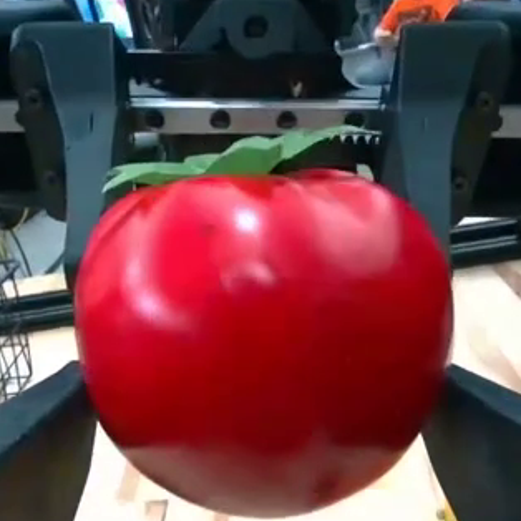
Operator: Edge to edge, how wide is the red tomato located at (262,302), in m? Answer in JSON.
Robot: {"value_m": 0.058}
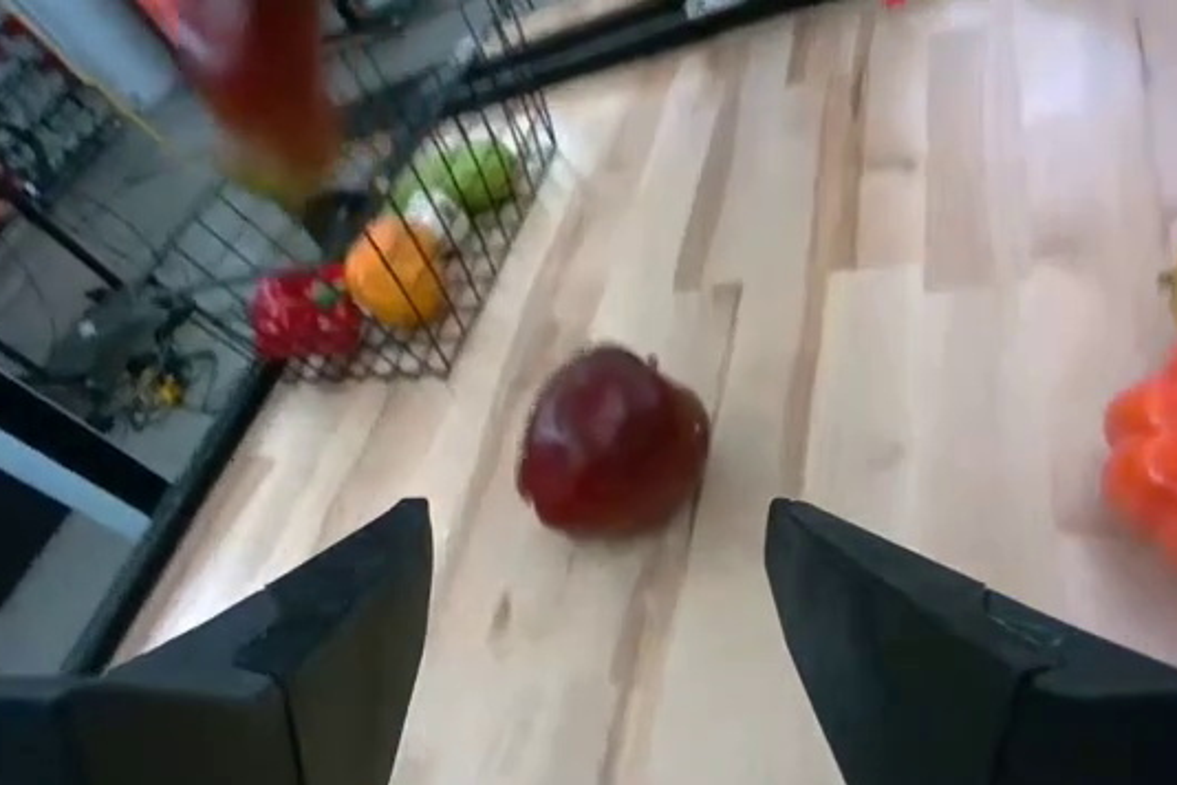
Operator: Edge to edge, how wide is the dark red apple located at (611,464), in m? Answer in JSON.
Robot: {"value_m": 0.076}
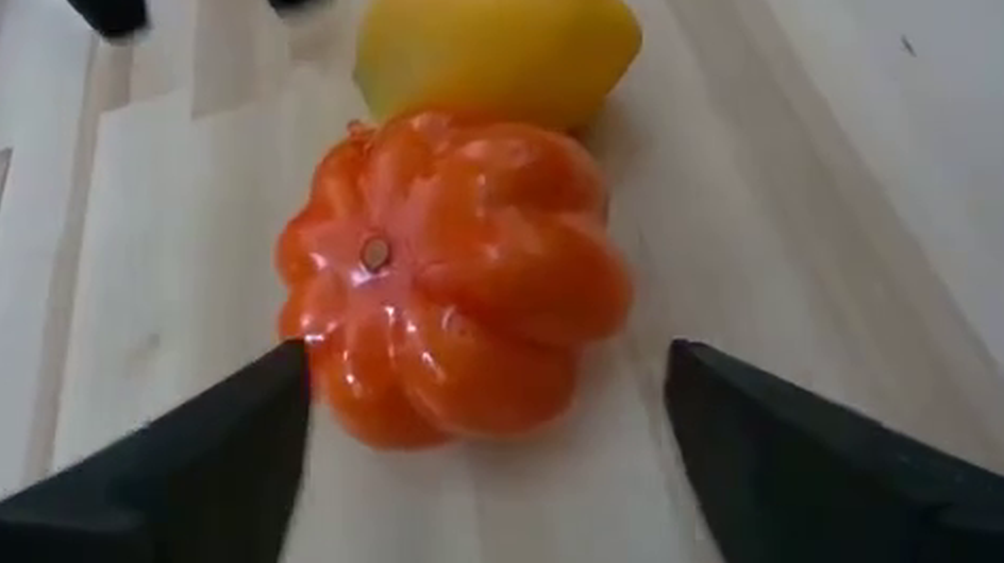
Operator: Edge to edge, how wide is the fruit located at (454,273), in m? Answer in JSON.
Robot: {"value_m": 0.071}
